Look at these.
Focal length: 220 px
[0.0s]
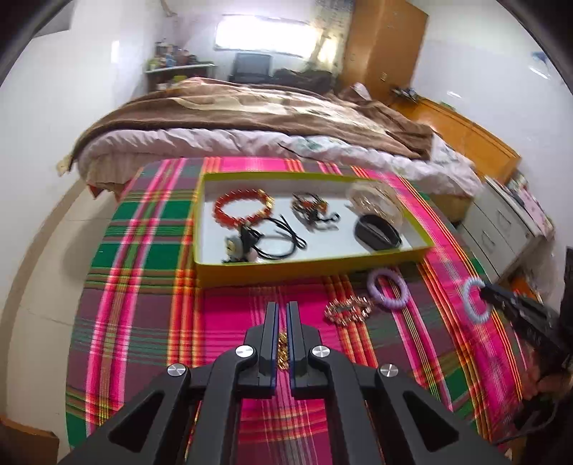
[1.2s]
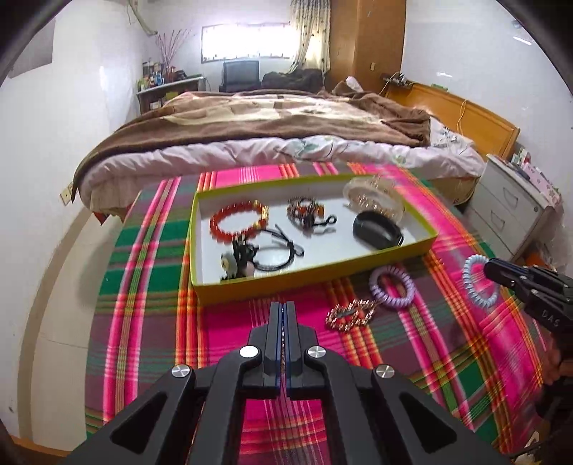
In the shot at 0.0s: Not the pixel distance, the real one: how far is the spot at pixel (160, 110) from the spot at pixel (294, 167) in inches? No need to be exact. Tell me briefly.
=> ~25 inches
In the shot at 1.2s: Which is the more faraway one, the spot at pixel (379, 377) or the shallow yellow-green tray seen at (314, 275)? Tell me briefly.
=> The shallow yellow-green tray seen at (314, 275).
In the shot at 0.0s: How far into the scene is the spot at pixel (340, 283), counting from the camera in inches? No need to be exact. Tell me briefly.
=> Somewhere near 8 inches.
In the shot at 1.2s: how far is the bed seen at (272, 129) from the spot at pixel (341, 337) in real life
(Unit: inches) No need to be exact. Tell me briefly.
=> Approximately 29 inches.
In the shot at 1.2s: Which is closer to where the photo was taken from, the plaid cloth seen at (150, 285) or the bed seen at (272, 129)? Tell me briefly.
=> The plaid cloth, it seems.
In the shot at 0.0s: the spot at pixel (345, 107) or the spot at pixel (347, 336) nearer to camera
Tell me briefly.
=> the spot at pixel (347, 336)
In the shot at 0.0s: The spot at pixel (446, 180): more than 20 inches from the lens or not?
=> Yes.
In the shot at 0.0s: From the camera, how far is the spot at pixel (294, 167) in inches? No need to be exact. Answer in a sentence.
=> The depth is 15 inches.
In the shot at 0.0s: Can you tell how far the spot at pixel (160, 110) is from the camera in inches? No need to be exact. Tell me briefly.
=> About 23 inches.
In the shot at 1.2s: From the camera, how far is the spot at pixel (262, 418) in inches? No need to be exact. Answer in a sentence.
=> The depth is 5 inches.
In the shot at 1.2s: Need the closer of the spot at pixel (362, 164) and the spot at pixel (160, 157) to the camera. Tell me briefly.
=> Should be the spot at pixel (362, 164).
